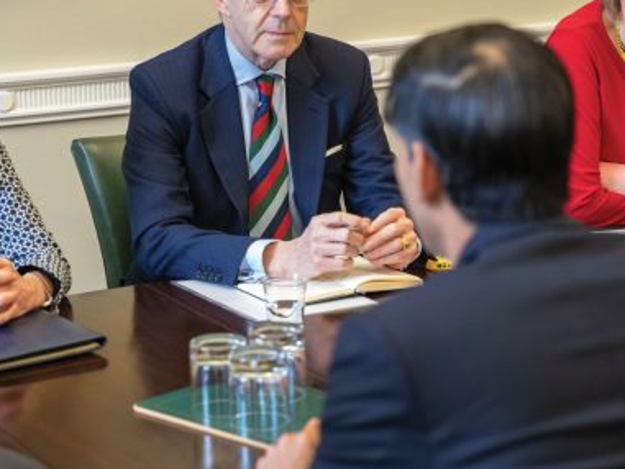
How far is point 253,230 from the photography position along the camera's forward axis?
11.3ft

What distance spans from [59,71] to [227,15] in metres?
1.24

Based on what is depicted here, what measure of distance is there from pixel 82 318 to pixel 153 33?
202 centimetres

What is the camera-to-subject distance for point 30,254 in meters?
3.02

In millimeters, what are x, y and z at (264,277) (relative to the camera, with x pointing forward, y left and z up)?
(2976, 94, -85)

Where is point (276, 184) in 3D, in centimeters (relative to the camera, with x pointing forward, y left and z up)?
(346, 8, 11)

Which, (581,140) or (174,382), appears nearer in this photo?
(174,382)

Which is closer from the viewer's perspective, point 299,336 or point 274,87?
point 299,336

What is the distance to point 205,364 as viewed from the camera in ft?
7.63

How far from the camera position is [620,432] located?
1.50m

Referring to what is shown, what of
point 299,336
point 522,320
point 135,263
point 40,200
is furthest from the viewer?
point 40,200

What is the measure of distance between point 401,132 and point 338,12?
3.38 meters

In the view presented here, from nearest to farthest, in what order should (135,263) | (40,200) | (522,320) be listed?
(522,320), (135,263), (40,200)

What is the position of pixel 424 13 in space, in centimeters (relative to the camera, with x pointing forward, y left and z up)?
(510, -37, 74)

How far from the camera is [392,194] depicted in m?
3.53

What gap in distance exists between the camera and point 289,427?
2.17 metres

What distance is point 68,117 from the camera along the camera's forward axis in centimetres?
458

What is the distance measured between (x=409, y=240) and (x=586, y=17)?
100 centimetres

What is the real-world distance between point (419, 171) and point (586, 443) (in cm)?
33

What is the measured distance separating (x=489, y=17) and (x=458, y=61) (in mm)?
3857

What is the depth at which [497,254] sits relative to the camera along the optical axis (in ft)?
5.04

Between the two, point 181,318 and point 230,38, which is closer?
point 181,318

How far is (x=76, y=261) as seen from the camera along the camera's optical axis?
4764 millimetres
